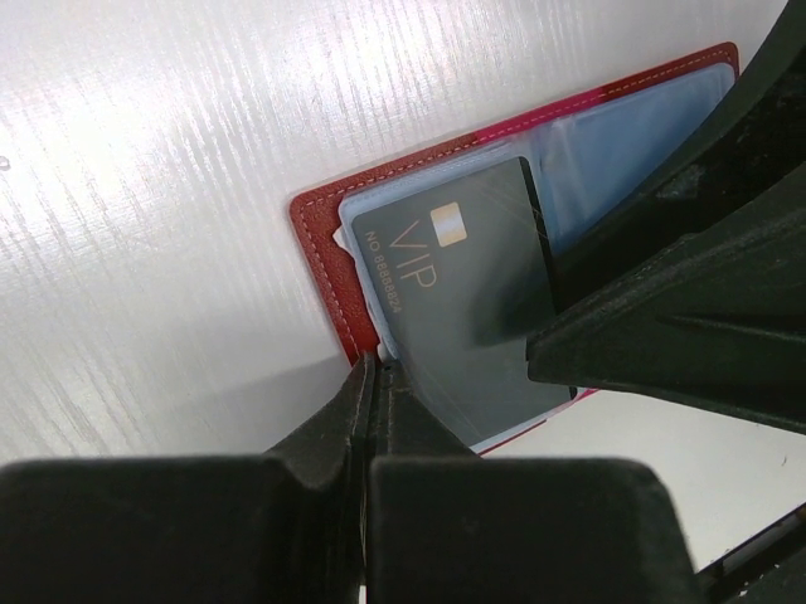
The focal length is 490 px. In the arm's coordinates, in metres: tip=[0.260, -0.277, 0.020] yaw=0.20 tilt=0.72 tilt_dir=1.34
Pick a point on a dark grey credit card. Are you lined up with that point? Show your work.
Dark grey credit card: at (451, 252)
Going straight down, the gripper lands at: (380, 365)
Error right in the picture ≈ 0.019 m
Error up in the picture ≈ 0.036 m
Picture right, in the arm's axes = (cos(yaw), sin(yaw)) = (cos(0.20), sin(0.20)) = (0.980, 0.199)
Picture up, in the arm's axes = (-sin(yaw), cos(yaw)) = (-0.199, 0.980)
Move = error right · picture right + error up · picture up = 0.019 · (0.980, 0.199) + 0.036 · (-0.199, 0.980) = (0.011, 0.039) m
Goal = tip + move = (0.260, -0.277) + (0.011, 0.039) = (0.271, -0.238) m
Length of the move = √(0.011² + 0.039²) = 0.041 m
Lined up (within 0.02 m)? 0.041 ≥ 0.02, so no
